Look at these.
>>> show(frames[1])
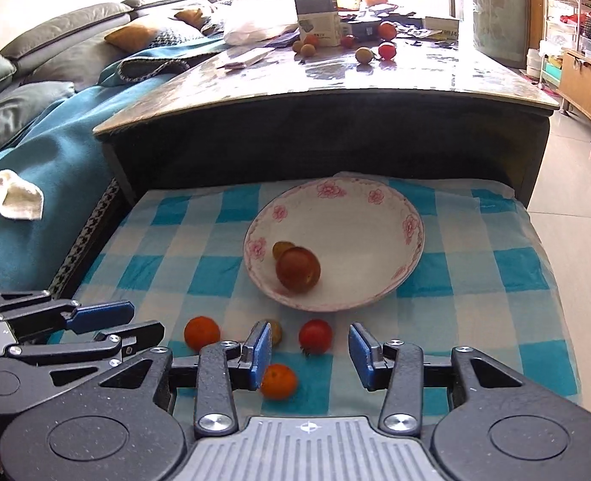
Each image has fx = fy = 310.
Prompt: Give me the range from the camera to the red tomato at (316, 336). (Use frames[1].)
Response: Looks like 9.9 in.

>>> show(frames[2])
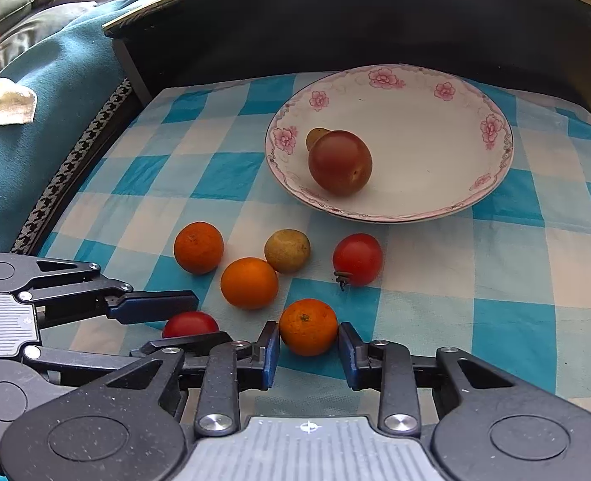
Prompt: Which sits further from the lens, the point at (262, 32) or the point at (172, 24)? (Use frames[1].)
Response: That's the point at (172, 24).

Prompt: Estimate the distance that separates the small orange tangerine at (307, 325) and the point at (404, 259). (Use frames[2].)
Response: Somewhere around 3.3 in.

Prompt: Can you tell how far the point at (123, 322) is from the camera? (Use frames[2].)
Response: Close to 6.1 in.

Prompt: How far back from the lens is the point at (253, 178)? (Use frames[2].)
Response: I'd say 10.1 in.

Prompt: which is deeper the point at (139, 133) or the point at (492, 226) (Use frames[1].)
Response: Probably the point at (139, 133).

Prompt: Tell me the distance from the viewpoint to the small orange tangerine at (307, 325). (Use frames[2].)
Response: It's roughly 5.3 in from the lens.

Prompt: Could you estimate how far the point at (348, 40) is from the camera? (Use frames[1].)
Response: Its depth is about 20.5 in.

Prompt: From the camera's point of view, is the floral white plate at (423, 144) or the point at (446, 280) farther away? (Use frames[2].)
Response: I'd go with the floral white plate at (423, 144).

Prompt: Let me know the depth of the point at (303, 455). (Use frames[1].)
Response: Depth: 1.8 in.

